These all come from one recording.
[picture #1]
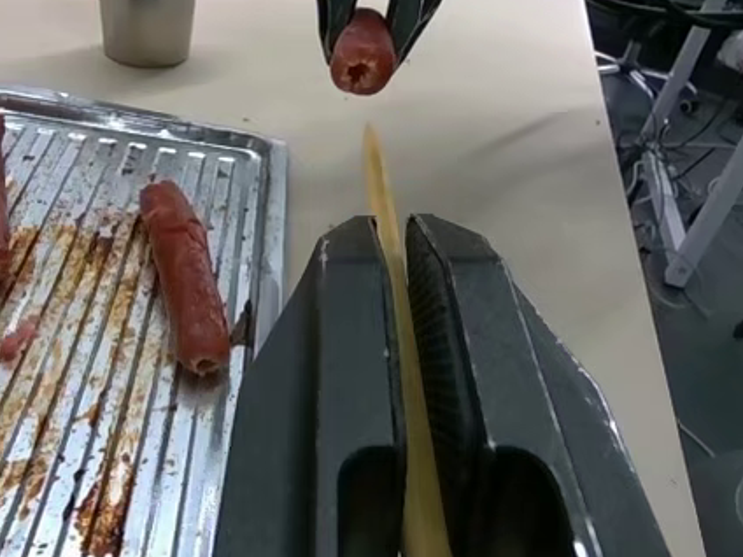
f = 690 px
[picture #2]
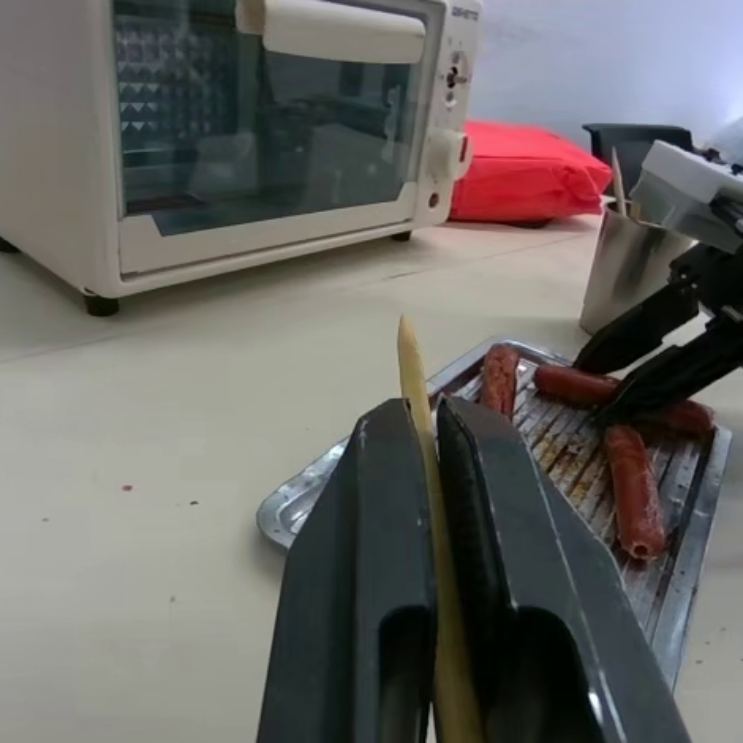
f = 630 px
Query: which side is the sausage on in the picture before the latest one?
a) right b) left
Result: b) left
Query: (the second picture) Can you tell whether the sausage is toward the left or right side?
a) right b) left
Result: a) right
